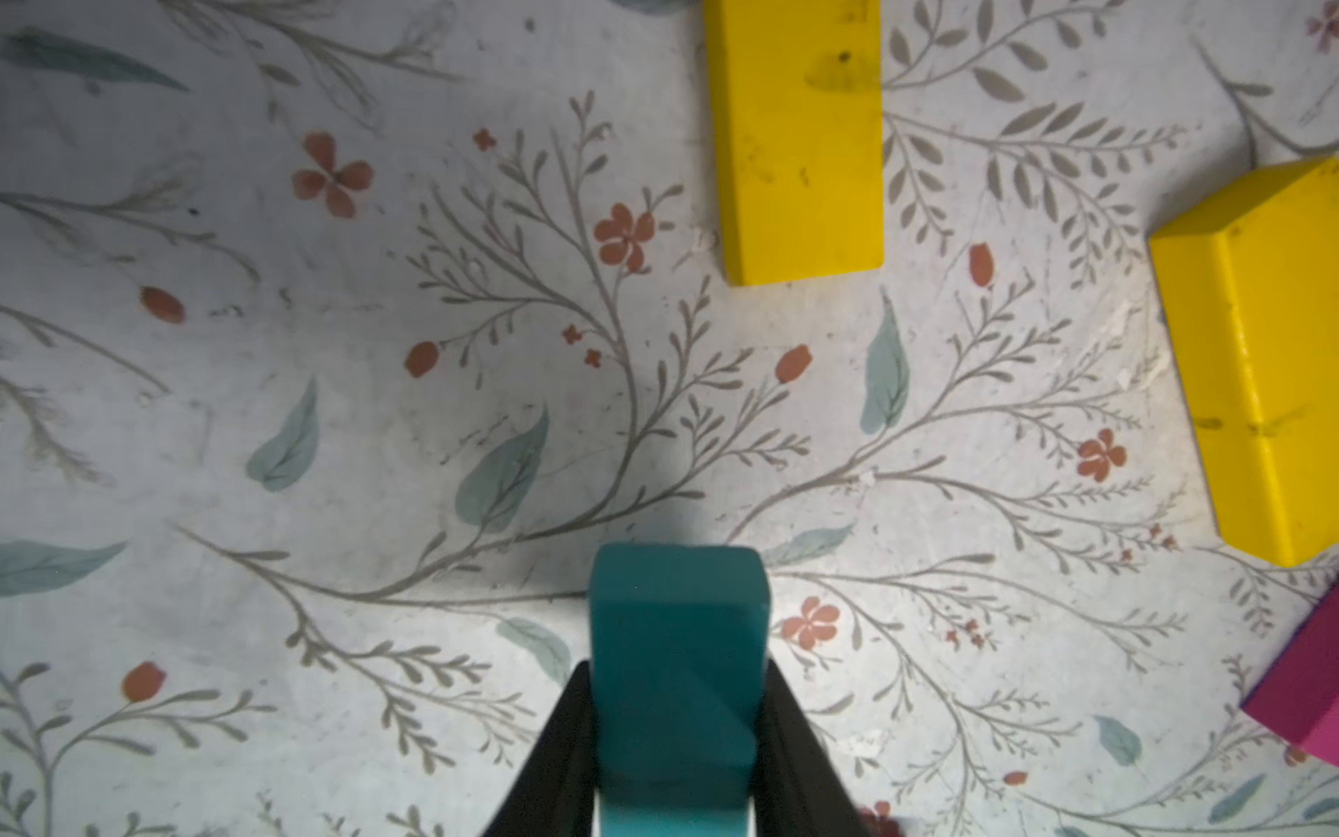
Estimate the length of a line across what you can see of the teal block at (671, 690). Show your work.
Physical span: about 2.8 cm
Opposite edges: (592, 690), (762, 690)
Span in pixels = 762 - 592 = 170 px
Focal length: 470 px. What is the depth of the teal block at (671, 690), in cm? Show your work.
Distance from the camera = focal length * physical span / span in pixels = 470 * 2.8 / 170 = 7.7 cm
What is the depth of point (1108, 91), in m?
0.102
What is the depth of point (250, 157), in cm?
8.8
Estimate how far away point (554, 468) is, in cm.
10.8
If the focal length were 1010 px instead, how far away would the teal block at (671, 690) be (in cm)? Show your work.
Distance from the camera = focal length * physical span / span in pixels = 1010 * 2.8 / 170 = 16.6 cm
